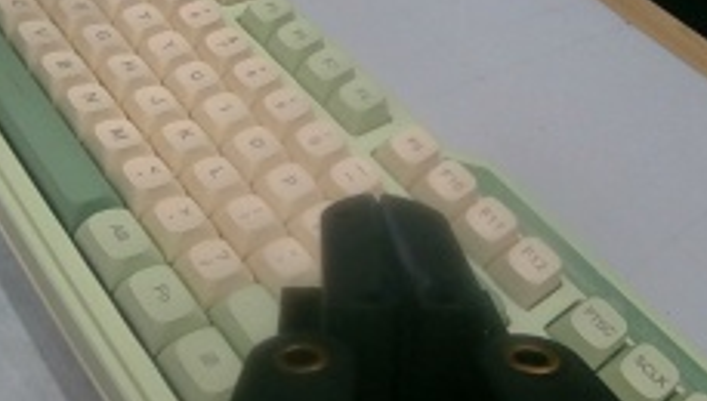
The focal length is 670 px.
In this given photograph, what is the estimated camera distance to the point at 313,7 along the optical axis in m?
0.352

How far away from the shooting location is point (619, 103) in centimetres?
36.8

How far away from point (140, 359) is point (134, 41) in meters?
0.131

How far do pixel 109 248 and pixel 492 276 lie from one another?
0.116 metres

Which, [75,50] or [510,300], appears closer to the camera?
[510,300]

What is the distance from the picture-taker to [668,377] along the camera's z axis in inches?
7.57

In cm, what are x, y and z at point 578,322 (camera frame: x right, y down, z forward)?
(6.7, 3.6, 20.1)

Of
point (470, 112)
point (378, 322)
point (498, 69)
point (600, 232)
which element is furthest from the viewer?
point (498, 69)

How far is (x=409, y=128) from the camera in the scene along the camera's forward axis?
0.252 meters

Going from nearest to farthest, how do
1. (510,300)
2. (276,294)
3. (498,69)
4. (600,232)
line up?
1. (276,294)
2. (510,300)
3. (600,232)
4. (498,69)

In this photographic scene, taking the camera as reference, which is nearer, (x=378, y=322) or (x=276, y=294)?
(x=378, y=322)

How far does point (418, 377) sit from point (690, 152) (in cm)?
32.4

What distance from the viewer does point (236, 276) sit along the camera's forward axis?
0.188 m

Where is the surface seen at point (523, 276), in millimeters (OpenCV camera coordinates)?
(52, 24, 209)

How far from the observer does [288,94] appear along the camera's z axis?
9.45 inches

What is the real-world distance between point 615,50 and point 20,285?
1.149 feet

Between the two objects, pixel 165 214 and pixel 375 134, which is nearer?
pixel 165 214

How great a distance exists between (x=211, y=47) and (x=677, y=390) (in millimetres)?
193

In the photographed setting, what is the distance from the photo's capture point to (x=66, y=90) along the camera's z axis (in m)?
0.221

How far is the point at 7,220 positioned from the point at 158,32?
0.313 ft

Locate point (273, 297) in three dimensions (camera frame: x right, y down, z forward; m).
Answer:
(-0.023, 0.027, 0.186)

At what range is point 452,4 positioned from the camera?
1.291 feet

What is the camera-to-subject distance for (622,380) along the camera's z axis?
193 millimetres
